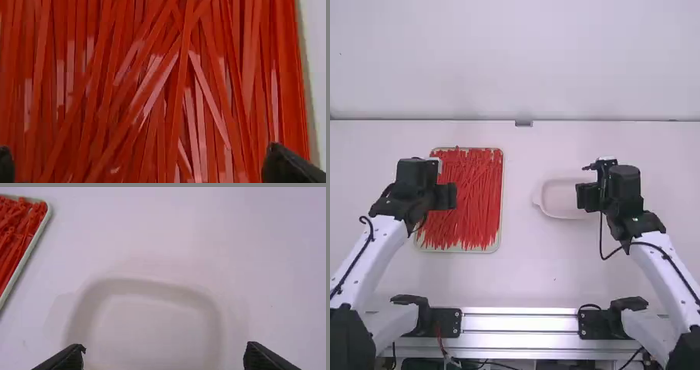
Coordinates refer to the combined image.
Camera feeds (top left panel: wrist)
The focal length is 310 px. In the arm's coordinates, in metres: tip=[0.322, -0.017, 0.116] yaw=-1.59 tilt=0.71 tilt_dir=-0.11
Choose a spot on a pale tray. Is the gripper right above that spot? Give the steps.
Pale tray: pixel (313, 135)
Going straight down, the gripper lands at: (125, 142)
Error right in the image: about 0.153 m
Error up in the image: about 0.004 m
Image right, in the arm's axes = (cos(yaw), sin(yaw)) = (cos(-1.59), sin(-1.59)) = (-0.019, -1.000)
Image up, in the arm's axes = (-sin(yaw), cos(yaw)) = (1.000, -0.019)
Move = error right * image right + error up * image up = 0.153 * (-0.019, -1.000) + 0.004 * (1.000, -0.019) = (0.001, -0.153) m
Target = tip + move = (0.322, -0.017) + (0.001, -0.153) = (0.323, -0.170) m
Length of the move = sqrt(0.001^2 + (-0.153)^2) = 0.153 m
Lined up (within 0.02 m)? 0.153 >= 0.02, so no
